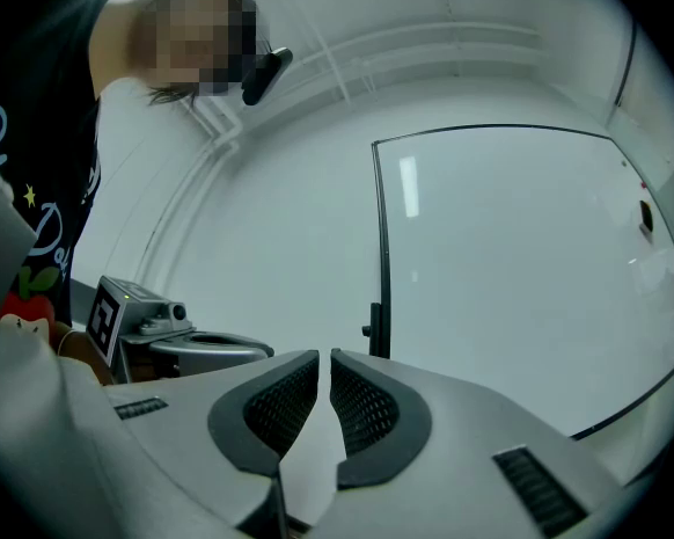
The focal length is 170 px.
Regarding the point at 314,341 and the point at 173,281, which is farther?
the point at 173,281

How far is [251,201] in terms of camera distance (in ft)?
4.094

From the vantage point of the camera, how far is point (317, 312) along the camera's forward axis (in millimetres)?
728

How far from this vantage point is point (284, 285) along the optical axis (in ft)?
2.767

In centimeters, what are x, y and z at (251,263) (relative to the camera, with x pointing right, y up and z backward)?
(-51.3, 3.3, -98.6)

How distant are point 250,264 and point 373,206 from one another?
773mm

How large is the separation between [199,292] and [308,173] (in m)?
1.186

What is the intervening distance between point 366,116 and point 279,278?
147.5 cm

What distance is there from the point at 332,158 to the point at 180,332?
127.0 centimetres

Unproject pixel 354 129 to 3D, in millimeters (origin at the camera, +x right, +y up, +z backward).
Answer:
(153, 1098, -1145)

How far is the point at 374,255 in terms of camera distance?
2.383 feet

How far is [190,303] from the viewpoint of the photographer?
108.1 cm

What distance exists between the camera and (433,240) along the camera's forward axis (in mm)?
345

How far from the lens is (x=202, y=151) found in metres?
1.209

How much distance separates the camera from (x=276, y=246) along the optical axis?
0.962 metres

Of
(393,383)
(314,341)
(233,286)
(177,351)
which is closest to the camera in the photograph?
(393,383)

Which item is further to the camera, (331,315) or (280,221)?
(280,221)

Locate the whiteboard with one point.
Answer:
[513, 278]
